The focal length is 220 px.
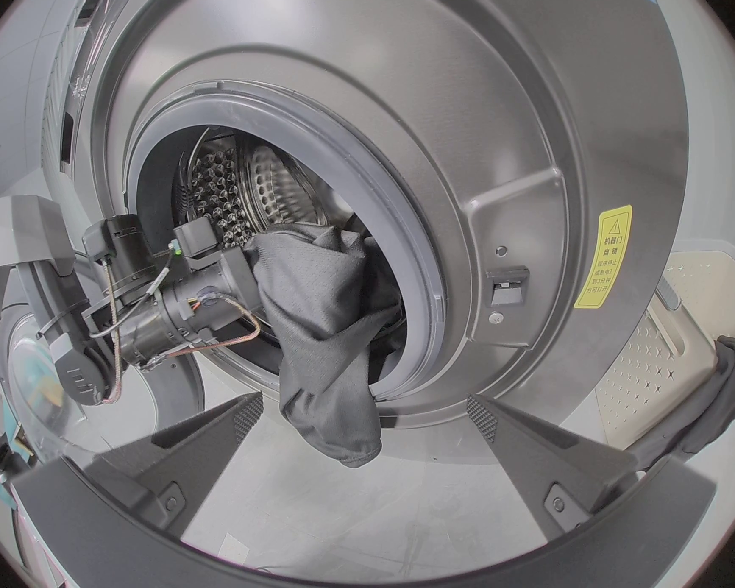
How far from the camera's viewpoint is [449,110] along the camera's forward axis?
0.060 m

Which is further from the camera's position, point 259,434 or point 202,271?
point 259,434

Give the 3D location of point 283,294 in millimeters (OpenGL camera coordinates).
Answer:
(-57, -1, -145)

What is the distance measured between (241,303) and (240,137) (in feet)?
1.326

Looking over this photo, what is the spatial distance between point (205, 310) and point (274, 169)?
363 millimetres

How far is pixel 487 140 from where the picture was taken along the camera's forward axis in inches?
2.47

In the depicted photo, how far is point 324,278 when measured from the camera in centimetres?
13.8

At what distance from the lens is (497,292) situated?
4.13 inches

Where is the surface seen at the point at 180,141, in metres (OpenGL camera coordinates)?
(-0.149, 0.121, -0.116)

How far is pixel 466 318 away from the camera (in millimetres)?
123

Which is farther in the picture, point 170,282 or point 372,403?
point 372,403

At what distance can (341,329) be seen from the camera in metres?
0.151

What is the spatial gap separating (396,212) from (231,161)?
17.80 inches

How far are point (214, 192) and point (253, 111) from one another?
0.392m

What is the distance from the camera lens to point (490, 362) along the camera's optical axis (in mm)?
144

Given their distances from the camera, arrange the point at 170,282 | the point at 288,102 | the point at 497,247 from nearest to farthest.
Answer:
the point at 288,102 → the point at 497,247 → the point at 170,282

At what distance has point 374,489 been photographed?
0.367 meters
